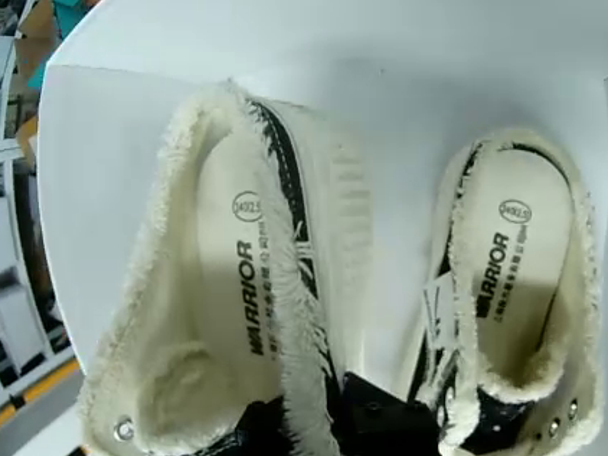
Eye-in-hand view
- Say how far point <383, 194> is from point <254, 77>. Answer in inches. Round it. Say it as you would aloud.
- five inches
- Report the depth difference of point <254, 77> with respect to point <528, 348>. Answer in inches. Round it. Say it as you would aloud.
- three inches
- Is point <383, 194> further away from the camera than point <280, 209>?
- yes
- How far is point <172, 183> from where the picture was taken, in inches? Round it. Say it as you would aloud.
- four inches
